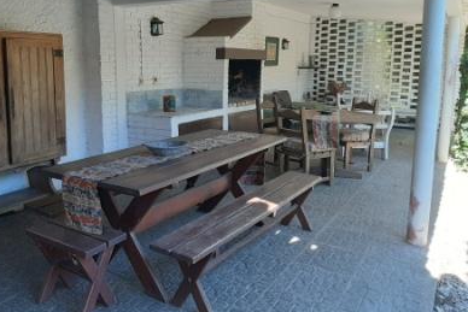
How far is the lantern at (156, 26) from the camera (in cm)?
517.4
